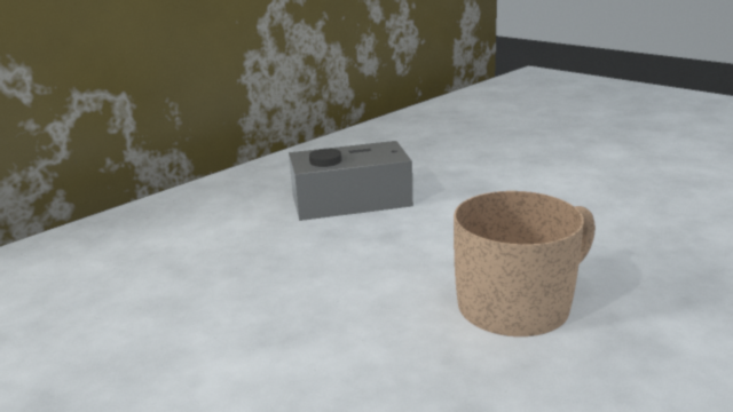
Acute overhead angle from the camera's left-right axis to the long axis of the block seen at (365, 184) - 11 deg
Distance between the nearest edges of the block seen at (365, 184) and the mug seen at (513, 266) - 15.4 centimetres
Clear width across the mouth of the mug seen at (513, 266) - 8.9 centimetres
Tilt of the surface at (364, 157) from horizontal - 2 deg
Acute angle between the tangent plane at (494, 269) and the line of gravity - 1 deg
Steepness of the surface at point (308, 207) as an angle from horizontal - 90 deg
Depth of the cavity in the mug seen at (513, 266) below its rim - 7.3 centimetres
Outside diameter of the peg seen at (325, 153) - 3.3 centimetres
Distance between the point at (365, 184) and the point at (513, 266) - 24.7 centimetres
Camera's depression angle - 24 deg
